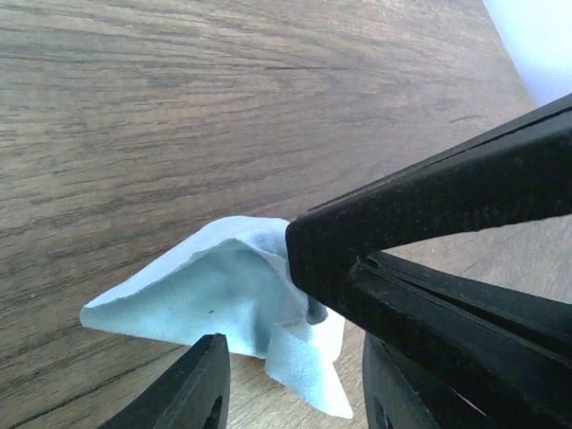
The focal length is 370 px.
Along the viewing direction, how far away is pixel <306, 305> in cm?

8.1 centimeters

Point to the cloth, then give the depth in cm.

<205, 293>, 13.5 centimeters

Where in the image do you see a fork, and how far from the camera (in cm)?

not in frame

